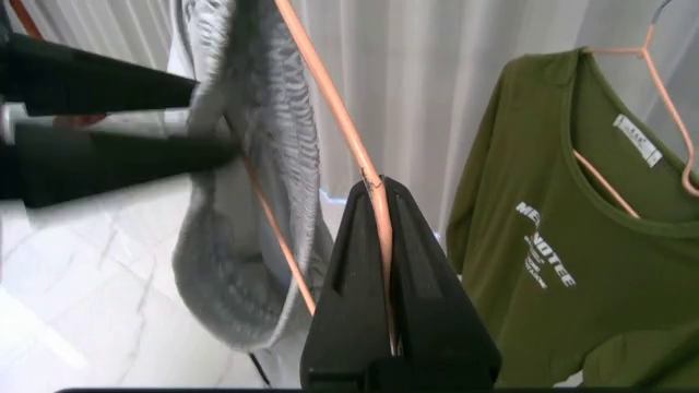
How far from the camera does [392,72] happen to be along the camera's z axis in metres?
1.190

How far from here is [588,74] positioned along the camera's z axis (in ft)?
1.330

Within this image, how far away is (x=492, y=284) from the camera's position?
672 millimetres

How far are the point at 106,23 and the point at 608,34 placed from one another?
7.649ft

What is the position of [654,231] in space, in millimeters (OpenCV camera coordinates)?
(298, 37, 333)

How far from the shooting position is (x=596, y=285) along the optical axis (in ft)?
1.355

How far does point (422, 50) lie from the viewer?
108.5 centimetres

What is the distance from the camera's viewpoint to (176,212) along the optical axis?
70.69 inches

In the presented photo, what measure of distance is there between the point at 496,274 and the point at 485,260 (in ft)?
0.151

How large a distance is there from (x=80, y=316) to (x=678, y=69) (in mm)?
1988

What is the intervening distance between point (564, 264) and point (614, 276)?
3.24 inches

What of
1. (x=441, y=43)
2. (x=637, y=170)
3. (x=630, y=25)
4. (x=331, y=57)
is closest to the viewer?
(x=637, y=170)

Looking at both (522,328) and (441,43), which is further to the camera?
(441,43)

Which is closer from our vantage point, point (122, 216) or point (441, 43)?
point (441, 43)

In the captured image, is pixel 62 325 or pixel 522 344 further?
pixel 62 325

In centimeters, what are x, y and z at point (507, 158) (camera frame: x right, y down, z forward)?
(26.1, -5.7, 56.6)

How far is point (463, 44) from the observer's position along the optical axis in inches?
39.45

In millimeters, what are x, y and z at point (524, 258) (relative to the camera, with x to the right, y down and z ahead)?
(287, 102, 561)

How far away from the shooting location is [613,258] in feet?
1.268

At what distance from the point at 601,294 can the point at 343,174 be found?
1284 millimetres

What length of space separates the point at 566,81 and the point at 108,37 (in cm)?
241.2

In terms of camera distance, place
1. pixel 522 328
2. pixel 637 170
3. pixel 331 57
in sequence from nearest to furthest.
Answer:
1. pixel 637 170
2. pixel 522 328
3. pixel 331 57

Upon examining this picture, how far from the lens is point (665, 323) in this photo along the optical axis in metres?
0.329
